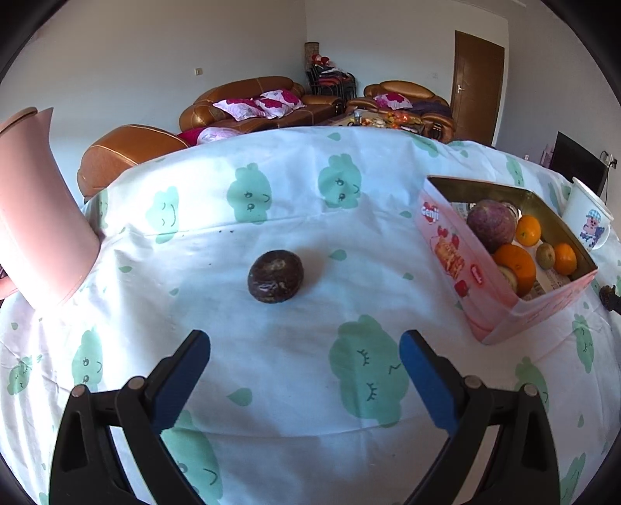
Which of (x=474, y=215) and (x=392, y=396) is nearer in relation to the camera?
(x=392, y=396)

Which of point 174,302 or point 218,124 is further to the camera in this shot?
point 218,124

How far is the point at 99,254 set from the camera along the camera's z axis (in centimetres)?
21.2

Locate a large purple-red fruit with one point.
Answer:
[491,225]

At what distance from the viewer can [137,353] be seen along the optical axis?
0.123 meters

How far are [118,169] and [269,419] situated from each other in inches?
47.57

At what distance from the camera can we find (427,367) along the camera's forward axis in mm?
76

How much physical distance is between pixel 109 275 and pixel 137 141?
1010 mm

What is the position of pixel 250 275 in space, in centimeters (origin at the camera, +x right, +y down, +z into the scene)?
(-3.4, 0.6, 15.3)

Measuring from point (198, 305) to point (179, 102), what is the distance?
265.7 cm

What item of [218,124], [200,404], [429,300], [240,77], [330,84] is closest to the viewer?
[200,404]

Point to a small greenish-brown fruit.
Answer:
(545, 255)

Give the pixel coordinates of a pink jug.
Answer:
[35, 202]

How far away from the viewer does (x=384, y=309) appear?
0.150 m

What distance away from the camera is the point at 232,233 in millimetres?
214

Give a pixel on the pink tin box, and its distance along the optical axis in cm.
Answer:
[450, 256], 16.0 cm

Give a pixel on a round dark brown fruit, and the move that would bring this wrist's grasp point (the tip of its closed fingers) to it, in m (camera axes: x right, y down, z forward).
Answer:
[276, 276], offset (-0.017, -0.028, 0.015)

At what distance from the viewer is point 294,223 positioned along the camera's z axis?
0.215 m

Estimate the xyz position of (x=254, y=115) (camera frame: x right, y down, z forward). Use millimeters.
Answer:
(-465, -1414, 1877)

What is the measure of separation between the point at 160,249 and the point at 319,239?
6.13 inches

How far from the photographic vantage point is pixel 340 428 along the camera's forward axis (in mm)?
101

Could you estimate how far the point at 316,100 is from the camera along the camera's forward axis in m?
2.765
